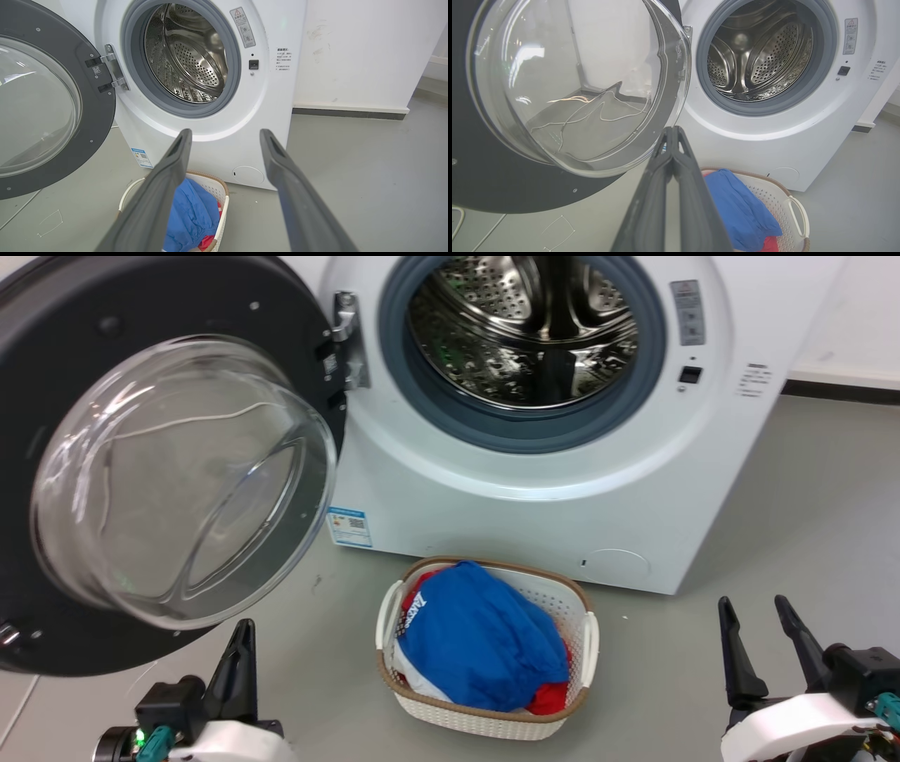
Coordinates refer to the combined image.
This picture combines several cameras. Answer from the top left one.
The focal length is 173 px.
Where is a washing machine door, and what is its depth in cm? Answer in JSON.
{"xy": [100, 112], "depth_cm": 50.5}
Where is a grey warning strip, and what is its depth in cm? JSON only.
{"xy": [243, 27], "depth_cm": 36.9}
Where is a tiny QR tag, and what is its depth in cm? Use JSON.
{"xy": [97, 70], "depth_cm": 47.4}
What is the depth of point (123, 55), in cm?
49.4
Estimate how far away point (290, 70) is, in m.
0.374
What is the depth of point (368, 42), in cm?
77.8
